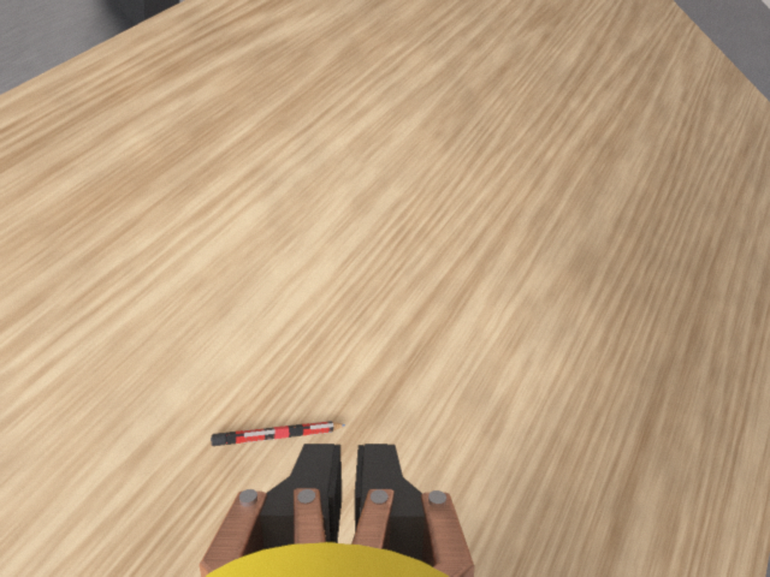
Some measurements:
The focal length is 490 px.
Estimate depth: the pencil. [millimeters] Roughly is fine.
378 mm.
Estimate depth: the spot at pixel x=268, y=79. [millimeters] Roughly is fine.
491 mm.
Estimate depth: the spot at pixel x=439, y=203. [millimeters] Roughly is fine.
528 mm.
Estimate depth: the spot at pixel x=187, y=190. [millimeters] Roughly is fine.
422 mm.
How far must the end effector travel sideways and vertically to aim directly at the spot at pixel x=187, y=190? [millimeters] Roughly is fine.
159 mm left; 27 mm up.
